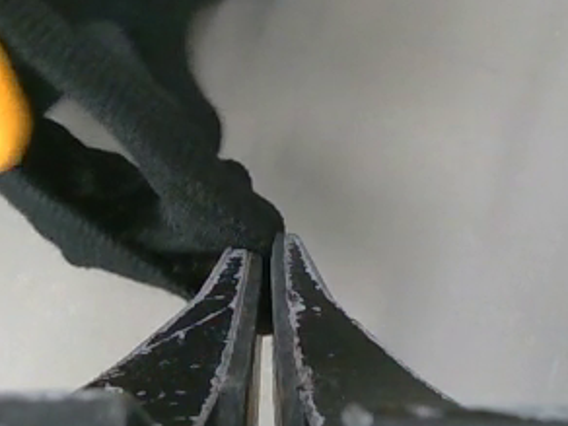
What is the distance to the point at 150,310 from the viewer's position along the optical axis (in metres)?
0.245

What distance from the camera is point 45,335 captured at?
0.826 feet

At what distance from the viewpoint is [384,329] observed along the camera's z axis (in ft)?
0.749

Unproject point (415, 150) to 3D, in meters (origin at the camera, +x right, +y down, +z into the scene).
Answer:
(0.040, -0.019, 0.232)

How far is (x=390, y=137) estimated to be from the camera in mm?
234

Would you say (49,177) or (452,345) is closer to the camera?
(49,177)

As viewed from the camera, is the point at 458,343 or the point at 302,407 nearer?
the point at 302,407

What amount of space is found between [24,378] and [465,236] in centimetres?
14.8

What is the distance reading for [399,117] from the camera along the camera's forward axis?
0.234 metres

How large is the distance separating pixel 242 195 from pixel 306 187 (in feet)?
0.325

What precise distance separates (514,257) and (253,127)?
89mm

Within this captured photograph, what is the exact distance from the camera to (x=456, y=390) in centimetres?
22.2

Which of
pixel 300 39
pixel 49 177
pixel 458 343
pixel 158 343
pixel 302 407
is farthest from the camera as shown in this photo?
pixel 300 39

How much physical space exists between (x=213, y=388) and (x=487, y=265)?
15.9cm

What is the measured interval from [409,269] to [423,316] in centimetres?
1.4

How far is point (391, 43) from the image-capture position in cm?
23.7

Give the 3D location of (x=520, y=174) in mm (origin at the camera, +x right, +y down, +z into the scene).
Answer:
(70, -12, 224)

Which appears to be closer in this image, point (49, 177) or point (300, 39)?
point (49, 177)

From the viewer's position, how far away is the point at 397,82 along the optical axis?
0.235m

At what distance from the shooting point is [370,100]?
9.30 inches

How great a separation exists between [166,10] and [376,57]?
0.067 meters

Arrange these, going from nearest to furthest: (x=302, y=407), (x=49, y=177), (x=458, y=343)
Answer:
(x=302, y=407) < (x=49, y=177) < (x=458, y=343)

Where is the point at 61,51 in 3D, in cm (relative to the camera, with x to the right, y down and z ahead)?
(-3.8, -2.7, 12.7)
